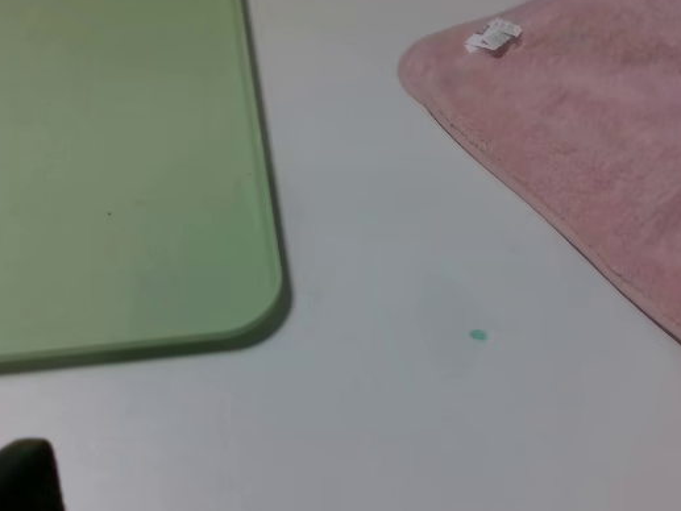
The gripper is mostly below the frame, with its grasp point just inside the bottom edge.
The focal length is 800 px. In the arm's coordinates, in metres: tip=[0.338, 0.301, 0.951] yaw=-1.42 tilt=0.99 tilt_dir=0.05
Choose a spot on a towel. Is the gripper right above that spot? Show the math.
Towel: pixel (634, 144)
Going straight down, the gripper lands: below the picture
Gap right in the picture: about 0.184 m
Gap up in the picture: about 0.279 m
Picture right, in the arm's axes = (cos(yaw), sin(yaw)) = (cos(-1.42), sin(-1.42)) = (0.150, -0.989)
Picture up, in the arm's axes = (-sin(yaw), cos(yaw)) = (0.989, 0.150)
Move = gap right * picture right + gap up * picture up = 0.184 * (0.150, -0.989) + 0.279 * (0.989, 0.150) = (0.304, -0.140) m
Target = tip + move = (0.338, 0.301) + (0.304, -0.140) = (0.642, 0.161) m
Length of the move = sqrt(0.304^2 + (-0.140)^2) = 0.335 m
Lined up (within 0.02 m)? 0.335 >= 0.02, so no
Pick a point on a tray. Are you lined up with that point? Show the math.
Tray: pixel (95, 156)
Going straight down, the gripper lands: below the picture
Gap right in the picture: about -0.114 m
Gap up in the picture: about 0.256 m
Picture right, in the arm's axes = (cos(yaw), sin(yaw)) = (cos(-1.42), sin(-1.42)) = (0.150, -0.989)
Picture up, in the arm's axes = (-sin(yaw), cos(yaw)) = (0.989, 0.150)
Move = gap right * picture right + gap up * picture up = -0.114 * (0.150, -0.989) + 0.256 * (0.989, 0.150) = (0.236, 0.151) m
Target = tip + move = (0.338, 0.301) + (0.236, 0.151) = (0.574, 0.452) m
Length of the move = sqrt(0.236^2 + 0.151^2) = 0.280 m
Lined up (within 0.02 m)? 0.280 >= 0.02, so no
